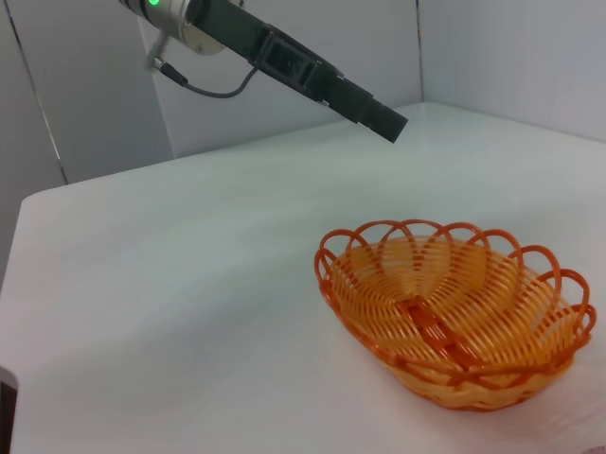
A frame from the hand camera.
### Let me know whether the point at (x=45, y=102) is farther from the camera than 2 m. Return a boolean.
false

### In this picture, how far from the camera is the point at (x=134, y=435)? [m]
0.300 m

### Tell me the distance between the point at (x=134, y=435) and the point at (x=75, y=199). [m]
0.472 m

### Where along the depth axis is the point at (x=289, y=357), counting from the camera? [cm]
34.1 cm

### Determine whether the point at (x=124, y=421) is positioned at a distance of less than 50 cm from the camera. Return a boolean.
true

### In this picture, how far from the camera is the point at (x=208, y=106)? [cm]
81.5 cm

